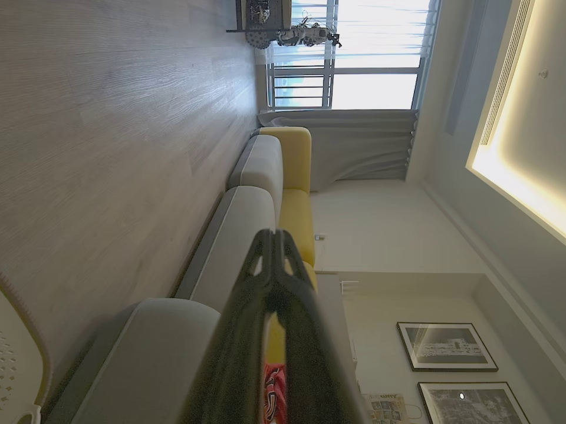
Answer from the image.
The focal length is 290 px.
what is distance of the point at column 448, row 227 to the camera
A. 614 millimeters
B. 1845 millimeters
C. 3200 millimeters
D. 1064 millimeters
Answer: C
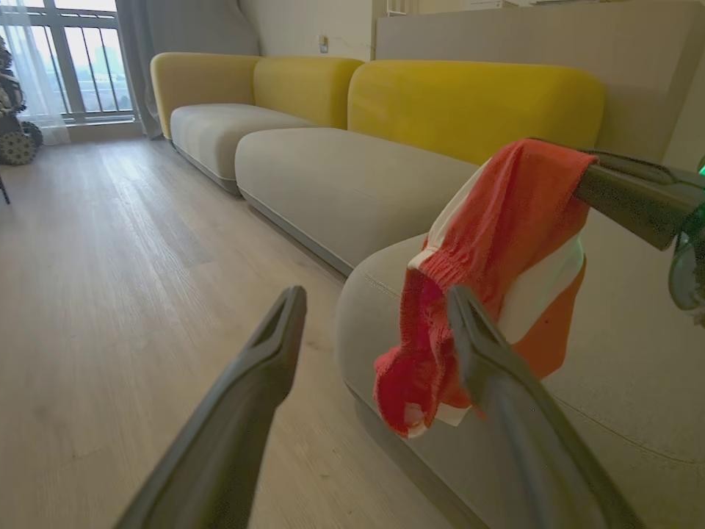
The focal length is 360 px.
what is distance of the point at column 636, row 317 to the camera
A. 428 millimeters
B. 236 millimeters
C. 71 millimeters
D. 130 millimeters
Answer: A
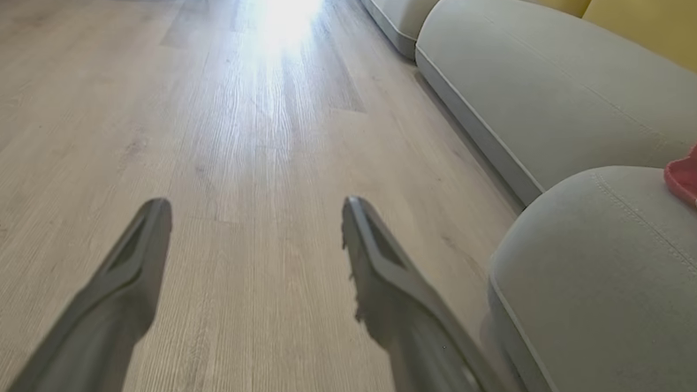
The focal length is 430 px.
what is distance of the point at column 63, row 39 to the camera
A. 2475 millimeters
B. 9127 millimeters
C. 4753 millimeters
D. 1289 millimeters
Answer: D
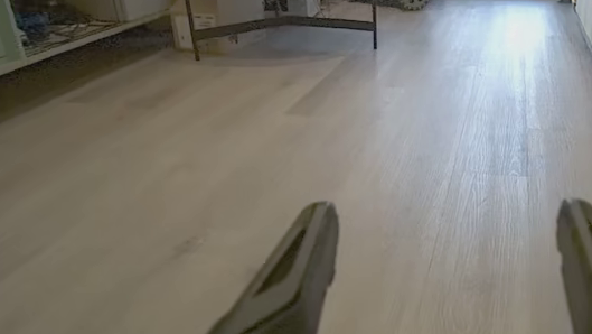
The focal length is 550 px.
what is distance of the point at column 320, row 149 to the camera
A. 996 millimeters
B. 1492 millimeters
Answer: B
